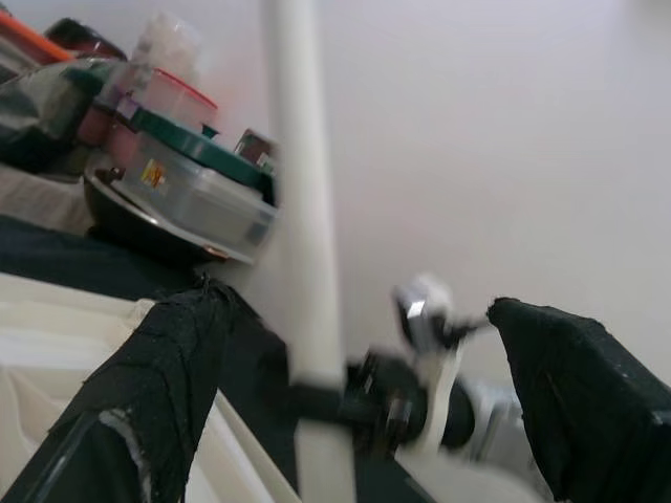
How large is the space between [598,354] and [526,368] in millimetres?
18

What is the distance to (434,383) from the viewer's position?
28.9cm

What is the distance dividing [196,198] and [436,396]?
72.2 cm

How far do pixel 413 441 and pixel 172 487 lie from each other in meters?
0.235

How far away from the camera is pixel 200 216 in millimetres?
896

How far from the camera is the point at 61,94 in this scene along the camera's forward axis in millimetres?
980

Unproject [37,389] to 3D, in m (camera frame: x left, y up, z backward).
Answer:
(0.258, -0.115, -0.365)

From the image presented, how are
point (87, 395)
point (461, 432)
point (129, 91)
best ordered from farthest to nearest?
point (129, 91)
point (461, 432)
point (87, 395)

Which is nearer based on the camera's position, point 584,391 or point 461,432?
point 584,391

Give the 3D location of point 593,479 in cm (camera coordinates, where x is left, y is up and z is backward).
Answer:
(-4.0, -3.6, -6.8)

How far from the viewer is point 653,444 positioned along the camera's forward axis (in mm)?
60

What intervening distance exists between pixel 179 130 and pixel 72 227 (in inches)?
13.89

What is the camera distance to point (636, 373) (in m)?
0.067

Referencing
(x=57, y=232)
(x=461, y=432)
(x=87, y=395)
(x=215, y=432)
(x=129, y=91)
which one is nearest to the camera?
(x=87, y=395)

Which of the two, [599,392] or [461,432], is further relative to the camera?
[461,432]

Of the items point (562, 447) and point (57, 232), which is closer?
point (562, 447)

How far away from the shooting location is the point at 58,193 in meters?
1.014

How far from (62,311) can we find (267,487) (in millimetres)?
294

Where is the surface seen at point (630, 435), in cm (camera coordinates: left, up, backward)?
(-4.2, -2.6, -6.2)

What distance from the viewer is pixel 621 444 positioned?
0.063m

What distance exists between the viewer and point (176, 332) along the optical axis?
0.238ft

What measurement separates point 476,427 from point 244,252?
0.774m

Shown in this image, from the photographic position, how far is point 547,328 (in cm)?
8.4
